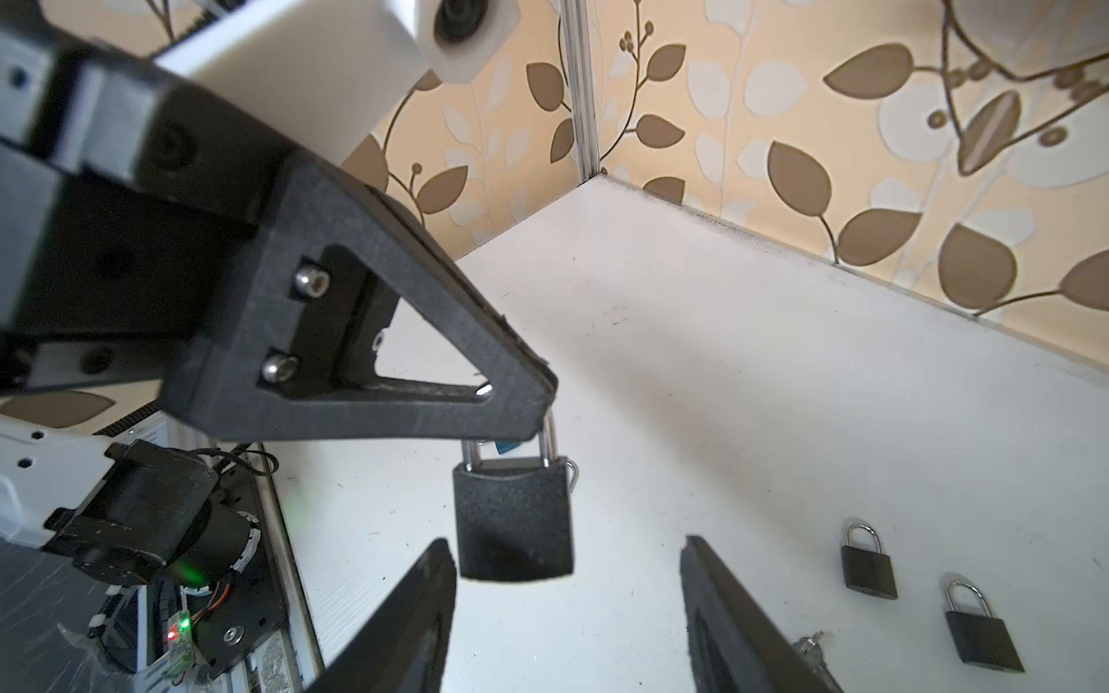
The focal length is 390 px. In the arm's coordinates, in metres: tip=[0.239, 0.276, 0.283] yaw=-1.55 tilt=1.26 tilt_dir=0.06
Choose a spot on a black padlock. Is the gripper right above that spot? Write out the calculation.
Black padlock: pixel (510, 494)
Where the gripper would land: (567, 567)
Offset right in the picture: about -0.013 m
Offset up in the picture: about 0.013 m
Picture right, in the arm's axes = (cos(yaw), sin(yaw)) = (cos(-1.55), sin(-1.55)) = (0.021, -1.000)
Picture up, in the arm's axes = (-sin(yaw), cos(yaw)) = (1.000, 0.021)
Move = offset right * picture right + offset up * picture up = -0.013 * (0.021, -1.000) + 0.013 * (1.000, 0.021) = (0.013, 0.013) m
Target = tip + move = (0.239, 0.276) + (0.013, 0.013) = (0.252, 0.289) m
Length of the move = sqrt(0.013^2 + 0.013^2) = 0.018 m
Lined up (within 0.02 m)? 0.018 < 0.02, so yes
